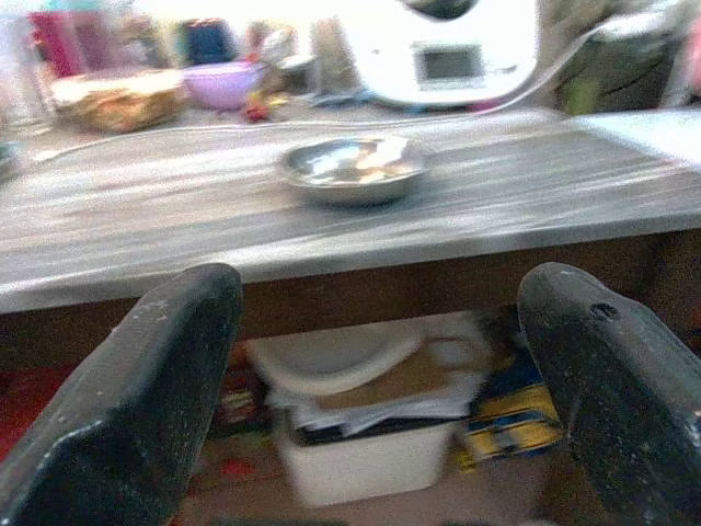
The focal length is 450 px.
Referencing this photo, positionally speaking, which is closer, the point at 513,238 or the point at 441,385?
the point at 513,238

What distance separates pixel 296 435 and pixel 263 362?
0.144 metres

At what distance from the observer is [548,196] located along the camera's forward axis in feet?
1.248

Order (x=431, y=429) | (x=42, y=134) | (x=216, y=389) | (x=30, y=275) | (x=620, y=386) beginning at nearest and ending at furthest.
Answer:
1. (x=620, y=386)
2. (x=216, y=389)
3. (x=30, y=275)
4. (x=42, y=134)
5. (x=431, y=429)

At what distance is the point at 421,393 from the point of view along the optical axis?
79.5 centimetres

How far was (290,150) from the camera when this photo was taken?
41.8cm

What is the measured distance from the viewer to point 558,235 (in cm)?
33.5

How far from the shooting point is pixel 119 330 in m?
0.067

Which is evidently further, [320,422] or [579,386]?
[320,422]

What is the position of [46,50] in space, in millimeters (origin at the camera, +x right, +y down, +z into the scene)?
(-469, -328, 668)

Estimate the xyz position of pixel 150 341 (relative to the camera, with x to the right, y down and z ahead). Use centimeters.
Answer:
(-3.0, 1.1, 6.5)

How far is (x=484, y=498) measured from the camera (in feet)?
2.921

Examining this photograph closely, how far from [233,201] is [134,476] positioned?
35.8 cm

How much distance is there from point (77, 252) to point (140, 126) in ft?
1.296

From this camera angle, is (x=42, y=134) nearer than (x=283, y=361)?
Yes

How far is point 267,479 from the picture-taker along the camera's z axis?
93.8 cm

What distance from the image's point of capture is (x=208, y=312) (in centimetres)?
8.1

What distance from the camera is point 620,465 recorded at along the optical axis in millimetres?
67

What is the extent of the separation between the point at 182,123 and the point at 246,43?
270 mm

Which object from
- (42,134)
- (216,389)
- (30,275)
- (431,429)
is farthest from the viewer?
(431,429)

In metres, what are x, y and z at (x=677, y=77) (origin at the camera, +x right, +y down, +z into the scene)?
(0.493, -0.290, 0.675)

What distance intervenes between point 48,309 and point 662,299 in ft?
1.676

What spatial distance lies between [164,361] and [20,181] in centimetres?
53.7
